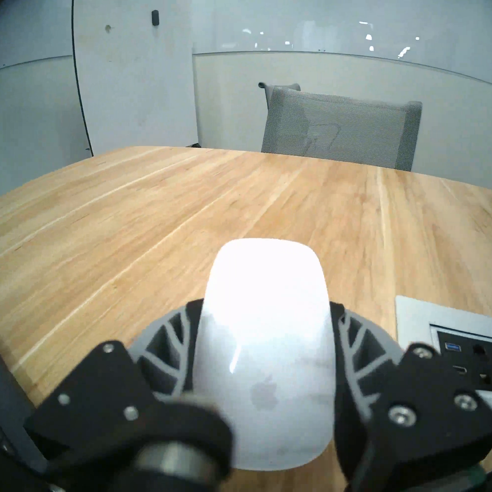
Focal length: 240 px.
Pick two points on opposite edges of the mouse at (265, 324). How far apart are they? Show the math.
True span ≈ 10.7 cm
Opposite edges: (261, 470), (268, 238)
Span in the image = √((268 - 261)² + (470 - 238)²) = 232 px
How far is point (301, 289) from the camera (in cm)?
11.0
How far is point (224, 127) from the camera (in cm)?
255.1
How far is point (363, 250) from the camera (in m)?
0.293
